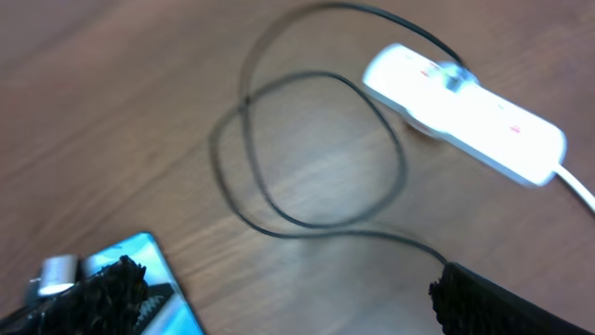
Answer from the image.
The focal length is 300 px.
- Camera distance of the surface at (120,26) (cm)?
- 44.2 centimetres
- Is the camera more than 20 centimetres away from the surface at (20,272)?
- Yes
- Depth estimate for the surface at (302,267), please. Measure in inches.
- 13.4 inches
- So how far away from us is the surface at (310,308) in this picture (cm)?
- 33.1 centimetres
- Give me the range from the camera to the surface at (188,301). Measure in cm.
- 35.3 centimetres
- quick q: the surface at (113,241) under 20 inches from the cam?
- Yes
